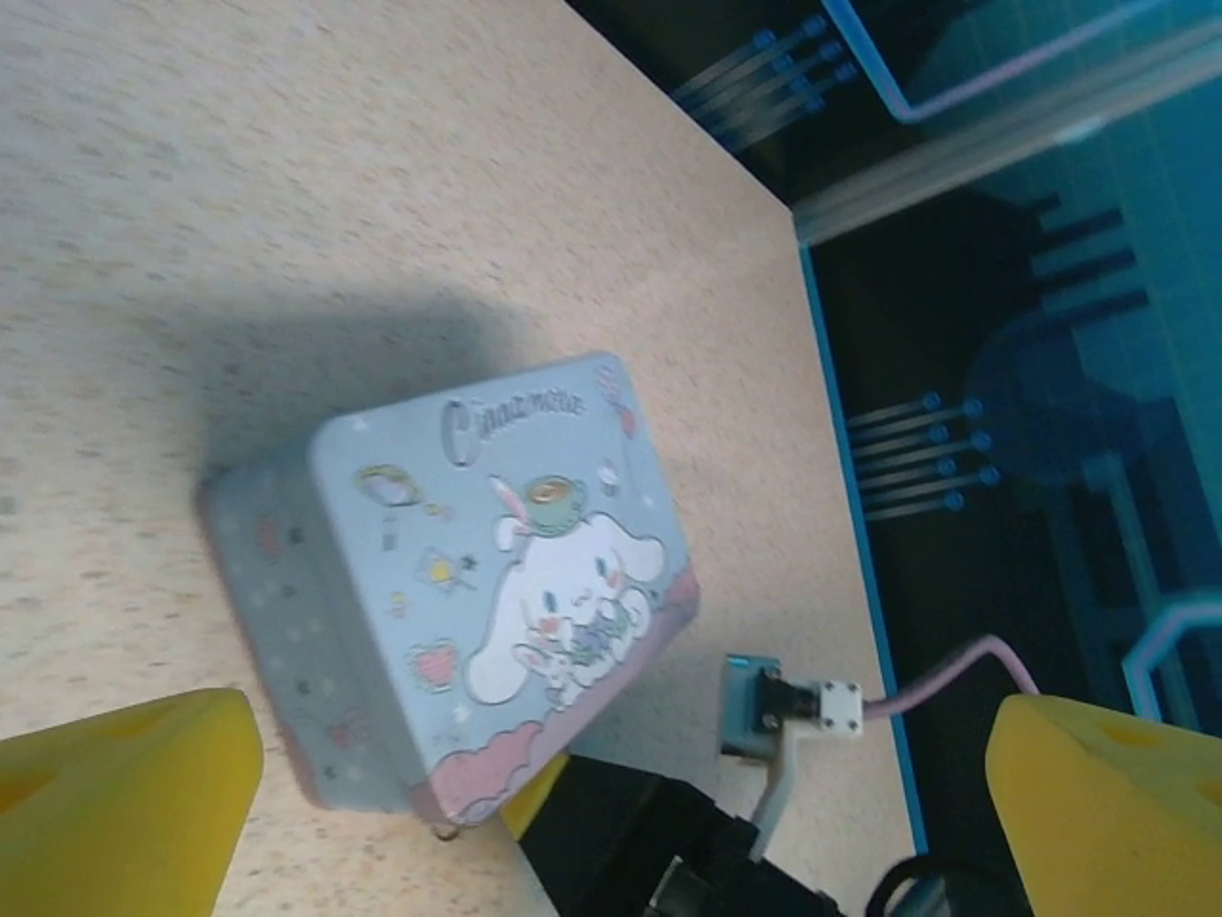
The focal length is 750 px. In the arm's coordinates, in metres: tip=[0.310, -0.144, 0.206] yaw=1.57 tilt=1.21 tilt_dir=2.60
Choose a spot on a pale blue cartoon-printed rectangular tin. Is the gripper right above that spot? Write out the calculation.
Pale blue cartoon-printed rectangular tin: pixel (455, 568)
Where the gripper would land: (42, 772)
Error right in the image ≈ 0.071 m
Error up in the image ≈ 0.063 m
Image right, in the arm's axes = (cos(yaw), sin(yaw)) = (cos(1.57), sin(1.57)) = (0.001, 1.000)
Image up, in the arm's axes = (-sin(yaw), cos(yaw)) = (-1.000, 0.001)
Move = error right × image right + error up × image up = 0.071 × (0.001, 1.000) + 0.063 × (-1.000, 0.001) = (-0.063, 0.071) m
Goal = tip + move = (0.310, -0.144) + (-0.063, 0.071) = (0.247, -0.073) m
Distance to move = √((-0.063)² + 0.071²) = 0.095 m
Lined up (within 0.02 m)? 0.095 ≥ 0.02, so no
